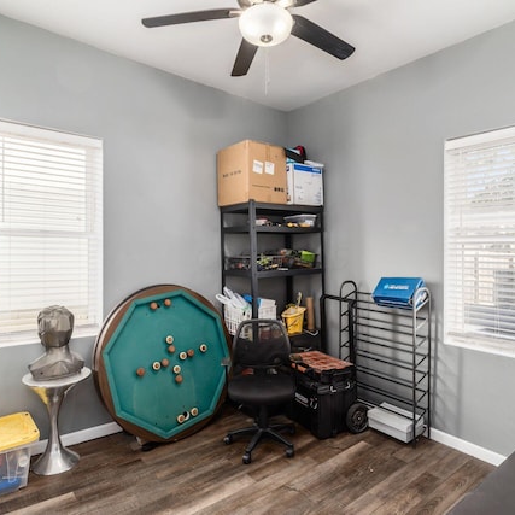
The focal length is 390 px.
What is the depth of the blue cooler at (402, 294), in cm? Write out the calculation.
Edges: (371, 293), (427, 293)
Physical span ≈ 39.5 cm
Span in the image = 427 - 371 = 56 px
Distance from the camera = focal length · physical span / span in the image = 390 · 39.5 / 56 = 275.1 cm
